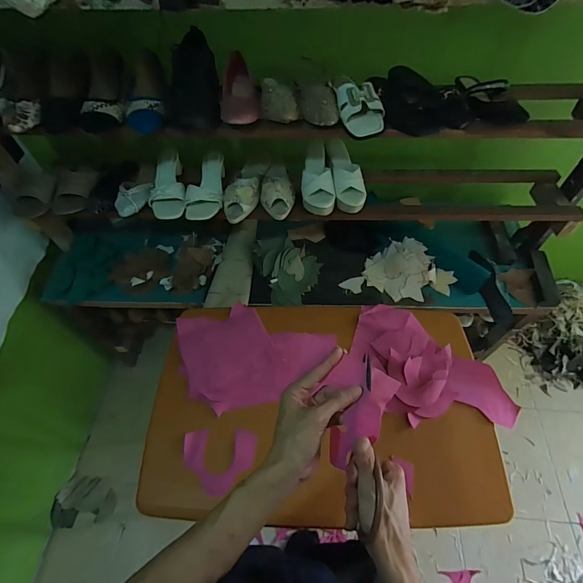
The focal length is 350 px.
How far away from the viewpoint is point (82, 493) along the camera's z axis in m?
1.282

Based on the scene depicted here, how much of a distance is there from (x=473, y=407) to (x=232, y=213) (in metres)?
0.720

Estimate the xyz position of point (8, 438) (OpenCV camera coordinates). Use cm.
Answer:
(-82.8, 43.0, 101.4)

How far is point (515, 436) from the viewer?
4.465ft

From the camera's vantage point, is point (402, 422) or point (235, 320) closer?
point (402, 422)

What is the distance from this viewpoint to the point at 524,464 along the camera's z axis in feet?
4.305

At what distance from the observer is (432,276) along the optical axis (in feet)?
3.385

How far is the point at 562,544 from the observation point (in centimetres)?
117.6

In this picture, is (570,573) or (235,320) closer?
(235,320)

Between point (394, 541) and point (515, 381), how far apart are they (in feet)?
4.617

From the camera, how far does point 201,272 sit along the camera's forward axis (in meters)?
1.055

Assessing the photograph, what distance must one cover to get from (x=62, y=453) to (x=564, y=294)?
2.166 m

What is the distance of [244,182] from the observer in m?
0.861

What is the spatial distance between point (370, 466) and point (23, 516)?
1268 mm

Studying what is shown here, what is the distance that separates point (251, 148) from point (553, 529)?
5.429 feet

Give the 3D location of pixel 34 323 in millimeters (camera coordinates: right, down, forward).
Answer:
(-766, 95, 1034)

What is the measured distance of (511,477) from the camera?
1.295m

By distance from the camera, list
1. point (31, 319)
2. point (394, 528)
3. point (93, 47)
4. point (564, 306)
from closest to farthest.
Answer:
point (394, 528)
point (93, 47)
point (31, 319)
point (564, 306)

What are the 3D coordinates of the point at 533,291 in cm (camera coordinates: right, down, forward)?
(72.5, -0.1, 103.4)

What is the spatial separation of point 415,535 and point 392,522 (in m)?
1.061

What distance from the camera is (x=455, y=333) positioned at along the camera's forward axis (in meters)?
0.872

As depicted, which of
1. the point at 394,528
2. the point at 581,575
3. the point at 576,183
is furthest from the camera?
the point at 581,575

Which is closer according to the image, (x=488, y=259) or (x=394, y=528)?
(x=394, y=528)
